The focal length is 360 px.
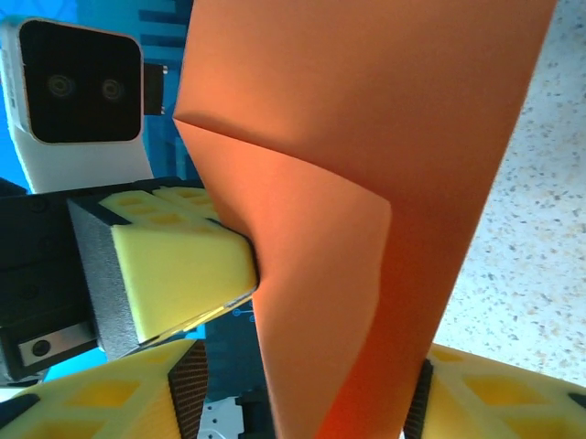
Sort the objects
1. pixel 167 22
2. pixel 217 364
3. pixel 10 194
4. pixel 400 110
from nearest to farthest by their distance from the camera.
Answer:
pixel 400 110, pixel 10 194, pixel 167 22, pixel 217 364

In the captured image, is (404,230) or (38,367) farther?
(38,367)

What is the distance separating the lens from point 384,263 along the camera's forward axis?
0.248 ft

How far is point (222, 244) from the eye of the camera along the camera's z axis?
3.82 inches

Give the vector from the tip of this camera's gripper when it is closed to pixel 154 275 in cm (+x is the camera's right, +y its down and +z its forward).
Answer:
(-4.0, -2.0, 0.5)

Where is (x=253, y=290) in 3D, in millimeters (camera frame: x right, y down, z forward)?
(-12, 19, 100)

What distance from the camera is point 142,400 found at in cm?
6.1

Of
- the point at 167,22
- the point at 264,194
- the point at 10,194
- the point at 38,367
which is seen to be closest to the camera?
the point at 264,194

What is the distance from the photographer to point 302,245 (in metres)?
0.087

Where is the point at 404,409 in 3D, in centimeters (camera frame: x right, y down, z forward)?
(2.5, 4.3, 8.2)

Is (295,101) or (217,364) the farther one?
(217,364)

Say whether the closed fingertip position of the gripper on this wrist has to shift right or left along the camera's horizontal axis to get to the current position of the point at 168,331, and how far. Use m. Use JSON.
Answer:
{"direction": "left", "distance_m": 0.037}

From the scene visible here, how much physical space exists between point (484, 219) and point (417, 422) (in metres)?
0.193

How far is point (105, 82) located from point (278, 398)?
0.131 metres

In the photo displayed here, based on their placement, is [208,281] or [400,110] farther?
[208,281]

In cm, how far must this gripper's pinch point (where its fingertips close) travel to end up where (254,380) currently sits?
81.7

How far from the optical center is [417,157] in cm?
7.1

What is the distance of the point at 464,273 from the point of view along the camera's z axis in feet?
0.842

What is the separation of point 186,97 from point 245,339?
0.776 metres

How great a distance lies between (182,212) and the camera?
11.4 centimetres

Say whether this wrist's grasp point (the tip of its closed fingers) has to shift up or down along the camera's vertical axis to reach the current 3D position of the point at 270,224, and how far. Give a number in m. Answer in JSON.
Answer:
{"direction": "up", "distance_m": 0.034}

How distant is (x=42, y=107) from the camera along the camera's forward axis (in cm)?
12.6

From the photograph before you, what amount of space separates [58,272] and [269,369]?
0.296 feet

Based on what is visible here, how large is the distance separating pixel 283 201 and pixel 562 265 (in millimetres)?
172

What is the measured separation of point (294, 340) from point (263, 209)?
0.035m

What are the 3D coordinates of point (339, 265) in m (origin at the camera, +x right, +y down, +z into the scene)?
(0.010, 0.010, 0.082)

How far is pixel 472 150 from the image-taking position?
0.067 meters
